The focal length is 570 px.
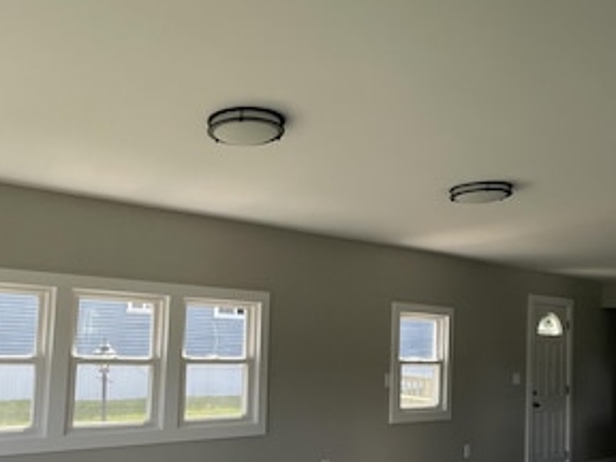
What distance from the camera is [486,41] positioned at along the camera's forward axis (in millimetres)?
1878

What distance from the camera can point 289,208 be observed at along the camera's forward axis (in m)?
4.02

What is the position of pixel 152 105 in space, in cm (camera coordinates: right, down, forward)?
(-62, -49, 219)

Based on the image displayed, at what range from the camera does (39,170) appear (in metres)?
2.92

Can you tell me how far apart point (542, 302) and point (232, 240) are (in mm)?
4444

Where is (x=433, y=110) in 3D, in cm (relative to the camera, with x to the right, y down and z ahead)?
(42, -44, 238)

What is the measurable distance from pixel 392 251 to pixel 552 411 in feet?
10.9

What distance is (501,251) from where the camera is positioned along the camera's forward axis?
5.93 meters

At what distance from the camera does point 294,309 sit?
4.76 meters

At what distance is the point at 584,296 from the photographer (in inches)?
319

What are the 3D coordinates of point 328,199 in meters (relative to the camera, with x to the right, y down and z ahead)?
(0.08, -0.18, 3.79)

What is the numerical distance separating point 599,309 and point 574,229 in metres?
4.07

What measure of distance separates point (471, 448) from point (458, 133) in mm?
4602

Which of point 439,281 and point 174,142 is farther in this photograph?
point 439,281

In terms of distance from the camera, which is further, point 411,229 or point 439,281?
point 439,281

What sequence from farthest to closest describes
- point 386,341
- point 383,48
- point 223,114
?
point 386,341, point 223,114, point 383,48

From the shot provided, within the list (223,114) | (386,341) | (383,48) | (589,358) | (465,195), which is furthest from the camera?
(589,358)

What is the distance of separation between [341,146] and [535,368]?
17.6ft

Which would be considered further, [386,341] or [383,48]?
[386,341]

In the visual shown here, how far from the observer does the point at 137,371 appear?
3.73 metres

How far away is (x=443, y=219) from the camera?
4425mm

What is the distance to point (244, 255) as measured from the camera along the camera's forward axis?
444 centimetres

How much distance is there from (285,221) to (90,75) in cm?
265
